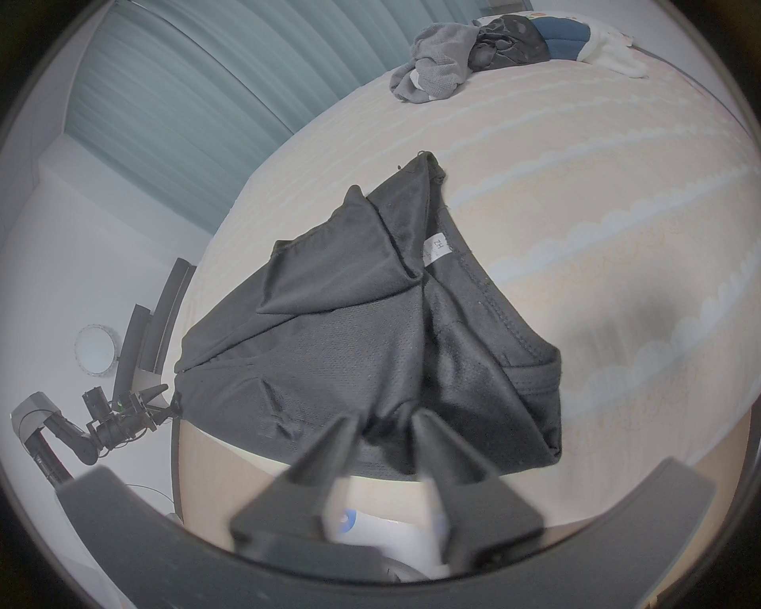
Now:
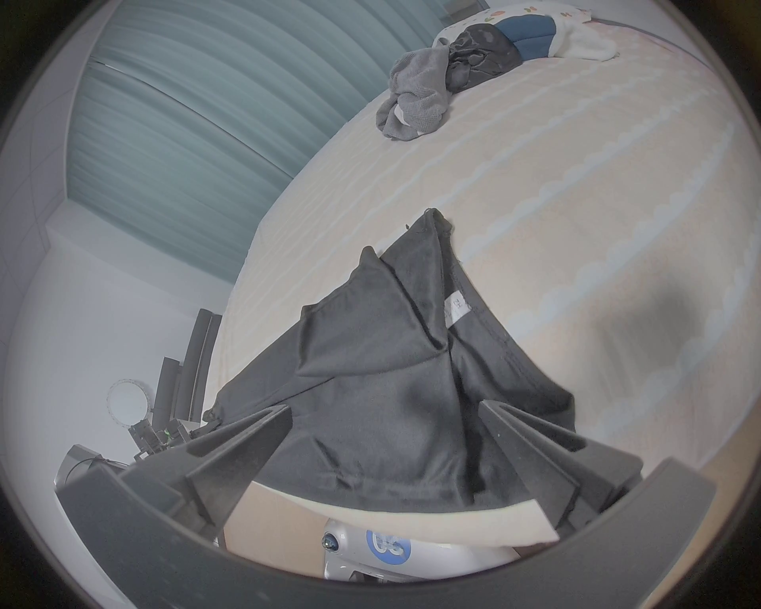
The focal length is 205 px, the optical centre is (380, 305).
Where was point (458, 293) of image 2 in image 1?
[441, 234]
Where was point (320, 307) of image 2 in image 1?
[294, 244]
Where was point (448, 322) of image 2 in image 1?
[426, 261]
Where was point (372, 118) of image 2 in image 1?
[387, 82]
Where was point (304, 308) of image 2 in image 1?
[278, 243]
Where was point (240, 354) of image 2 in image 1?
[208, 299]
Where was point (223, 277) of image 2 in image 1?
[205, 227]
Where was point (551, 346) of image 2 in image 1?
[537, 295]
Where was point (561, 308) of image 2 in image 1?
[550, 259]
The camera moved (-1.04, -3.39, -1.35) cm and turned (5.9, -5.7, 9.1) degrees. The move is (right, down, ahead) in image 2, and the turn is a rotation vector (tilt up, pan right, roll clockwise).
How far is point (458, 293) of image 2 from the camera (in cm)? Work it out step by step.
In image 1: (441, 234)
Lens distortion: small
Without the rotation = (441, 234) rotated by (-5.9, 5.7, -9.1) degrees = (451, 245)
Disparity in y = 245 - 293 = -48 px
Pixels from centre = 245 - 305 = -60 px
Depth = (focal length · move down - pixels from centre · move ahead) / disparity = (205 · (-3.39) - (-60) · (-1.35)) / (-48) = (-694.95 - 81) / (-48) = -775.95 / (-48) = 16.2 cm
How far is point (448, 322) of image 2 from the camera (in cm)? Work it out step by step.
In image 1: (426, 261)
Lens distortion: small
Without the rotation = (426, 261) rotated by (-5.9, 5.7, -9.1) degrees = (441, 273)
Disparity in y = 273 - 322 = -49 px
Pixels from centre = 273 - 305 = -32 px
Depth = (focal length · move down - pixels from centre · move ahead) / disparity = (205 · (-3.39) - (-32) · (-1.35)) / (-49) = (-694.95 - 43.2) / (-49) = -738.15 / (-49) = 15.1 cm
